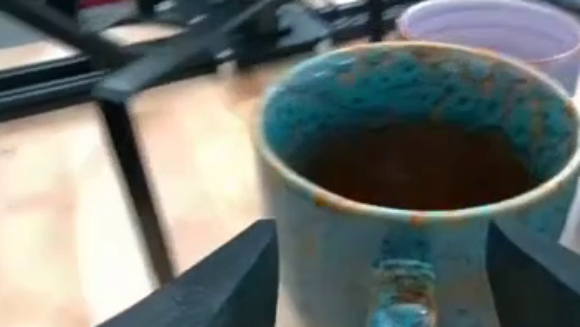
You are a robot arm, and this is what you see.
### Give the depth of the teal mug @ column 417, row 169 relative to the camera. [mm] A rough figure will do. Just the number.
212

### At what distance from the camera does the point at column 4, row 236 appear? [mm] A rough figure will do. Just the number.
375

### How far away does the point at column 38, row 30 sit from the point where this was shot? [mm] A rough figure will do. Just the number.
467

